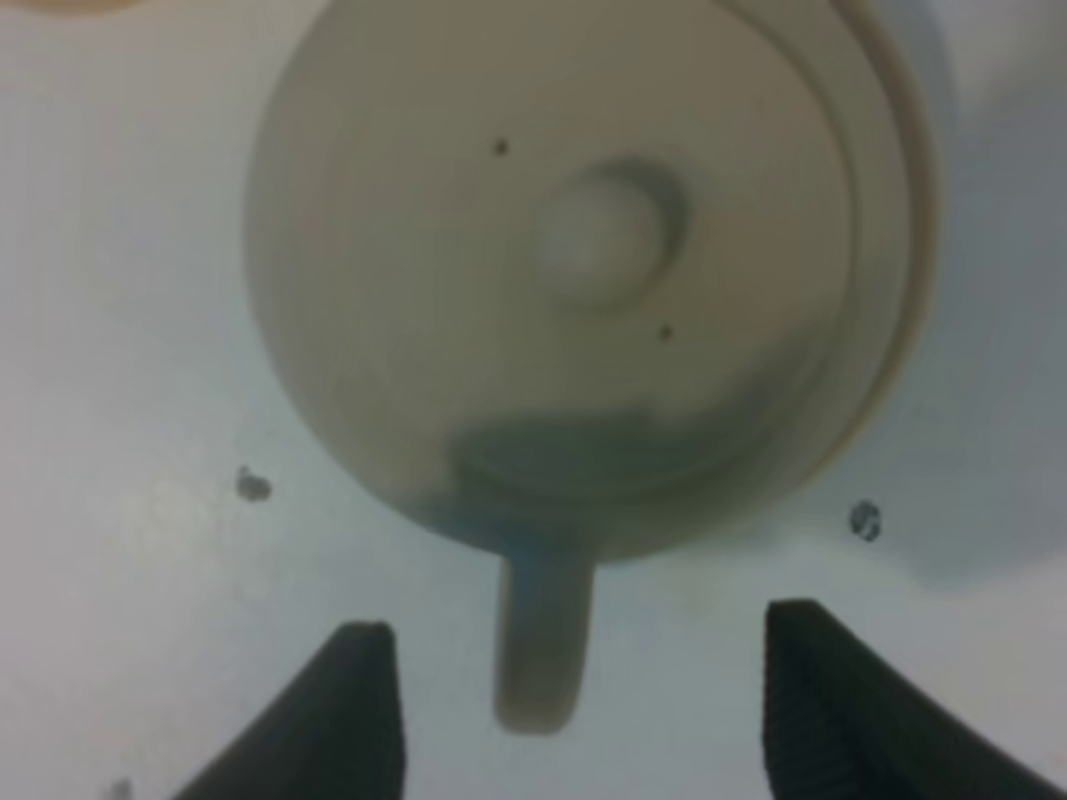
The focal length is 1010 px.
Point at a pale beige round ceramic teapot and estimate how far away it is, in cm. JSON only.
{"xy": [591, 257], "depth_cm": 17.3}
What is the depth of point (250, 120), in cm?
18.0
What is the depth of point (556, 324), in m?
0.177
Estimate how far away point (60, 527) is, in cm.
19.3
